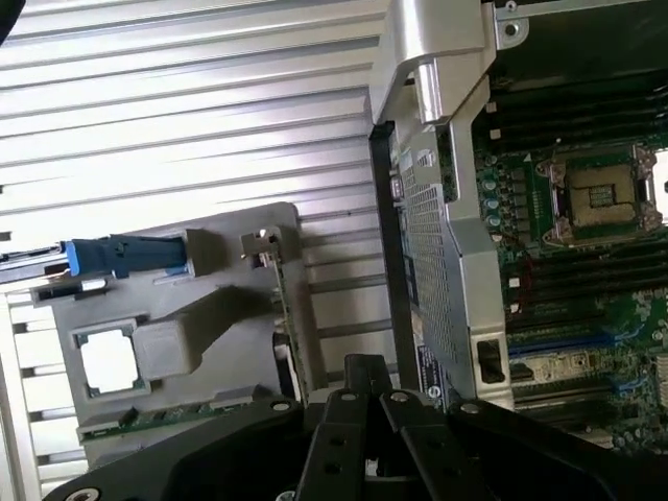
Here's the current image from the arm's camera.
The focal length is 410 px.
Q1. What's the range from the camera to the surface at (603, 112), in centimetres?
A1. Approximately 32.4 cm

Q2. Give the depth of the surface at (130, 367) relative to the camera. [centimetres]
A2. Approximately 33.6 cm

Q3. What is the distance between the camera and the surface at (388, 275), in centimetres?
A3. Approximately 33.6 cm

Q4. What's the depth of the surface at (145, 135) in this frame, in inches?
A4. Approximately 13.7 in

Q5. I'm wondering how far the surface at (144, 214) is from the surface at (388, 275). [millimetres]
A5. Approximately 214 mm

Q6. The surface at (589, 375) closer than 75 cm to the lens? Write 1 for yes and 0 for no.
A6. 1

